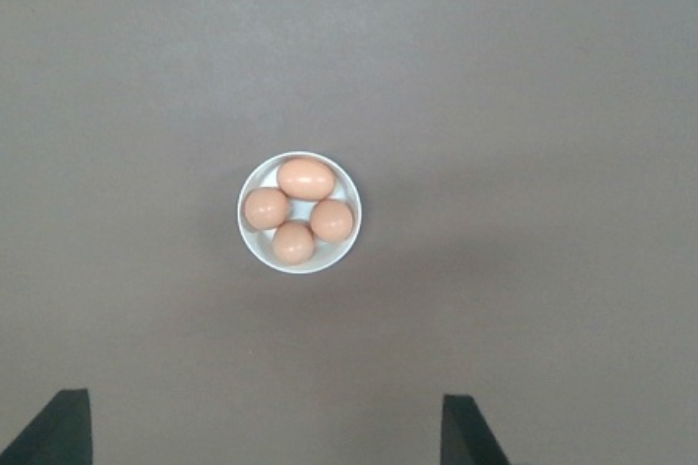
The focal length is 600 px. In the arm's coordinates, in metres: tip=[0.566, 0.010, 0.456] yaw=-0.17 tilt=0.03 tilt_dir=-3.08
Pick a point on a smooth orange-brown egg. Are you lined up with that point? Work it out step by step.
Smooth orange-brown egg: pixel (332, 221)
Going straight down, the gripper lands at: (308, 198)
Gap right in the picture ≈ 0.023 m
Gap up in the picture ≈ -0.020 m
Picture right, in the arm's axes = (cos(yaw), sin(yaw)) = (cos(-0.17), sin(-0.17)) = (0.986, -0.169)
Picture up, in the arm's axes = (-sin(yaw), cos(yaw)) = (0.169, 0.986)
Move = gap right · picture right + gap up · picture up = 0.023 · (0.986, -0.169) + (-0.020) · (0.169, 0.986) = (0.019, -0.024) m
New position = tip + move = (0.566, 0.010) + (0.019, -0.024) = (0.585, -0.014) m
Distance to move = √(0.019² + (-0.024)²) = 0.031 m
Lined up (within 0.02 m)? 0.031 ≥ 0.02, so no
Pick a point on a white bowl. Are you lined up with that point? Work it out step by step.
White bowl: pixel (264, 175)
Going straight down, the gripper lands at: (308, 198)
Gap right in the picture ≈ -0.044 m
Gap up in the picture ≈ 0.021 m
Picture right, in the arm's axes = (cos(yaw), sin(yaw)) = (cos(-0.17), sin(-0.17)) = (0.986, -0.169)
Picture up, in the arm's axes = (-sin(yaw), cos(yaw)) = (0.169, 0.986)
Move = gap right · picture right + gap up · picture up = -0.044 · (0.986, -0.169) + 0.021 · (0.169, 0.986) = (-0.040, 0.028) m
New position = tip + move = (0.566, 0.010) + (-0.040, 0.028) = (0.526, 0.038) m
Distance to move = √((-0.040)² + 0.028²) = 0.049 m
Lined up (within 0.02 m)? 0.049 ≥ 0.02, so no
